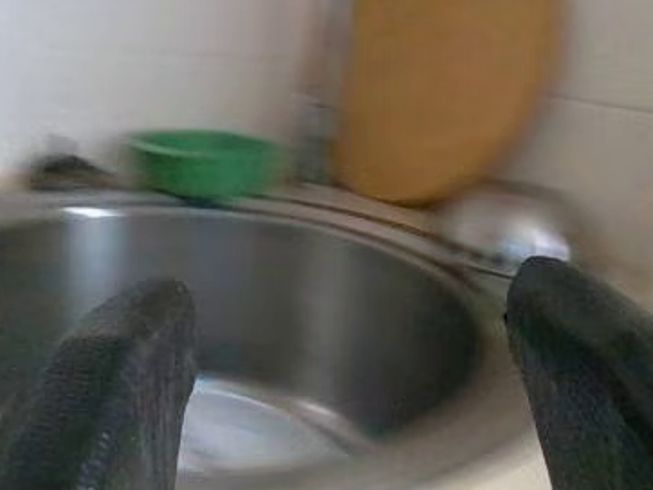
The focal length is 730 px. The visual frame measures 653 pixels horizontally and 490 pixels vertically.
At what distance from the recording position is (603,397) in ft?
0.243

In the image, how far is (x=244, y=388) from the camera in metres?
0.583

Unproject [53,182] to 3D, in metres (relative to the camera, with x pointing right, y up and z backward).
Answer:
(-0.225, 0.052, -0.590)

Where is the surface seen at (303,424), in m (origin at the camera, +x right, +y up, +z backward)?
(-0.017, -0.133, -0.542)

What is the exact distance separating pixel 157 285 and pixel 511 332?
0.166 ft

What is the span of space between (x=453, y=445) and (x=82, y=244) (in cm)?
37.7

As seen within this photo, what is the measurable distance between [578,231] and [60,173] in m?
0.414

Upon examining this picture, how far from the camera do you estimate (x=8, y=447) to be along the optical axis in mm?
60

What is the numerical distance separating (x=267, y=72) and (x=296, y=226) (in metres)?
0.239

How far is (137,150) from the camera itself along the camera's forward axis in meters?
0.619

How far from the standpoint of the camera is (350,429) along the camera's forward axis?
54.2 centimetres

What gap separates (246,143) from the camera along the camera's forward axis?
0.731 metres

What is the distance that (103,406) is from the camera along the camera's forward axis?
0.064 metres

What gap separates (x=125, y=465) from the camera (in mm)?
63

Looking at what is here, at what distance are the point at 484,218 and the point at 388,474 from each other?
0.304m

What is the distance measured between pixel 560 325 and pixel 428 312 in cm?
42.0

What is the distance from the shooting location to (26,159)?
62.3cm

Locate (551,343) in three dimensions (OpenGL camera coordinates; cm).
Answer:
(2.6, -1.2, -8.7)
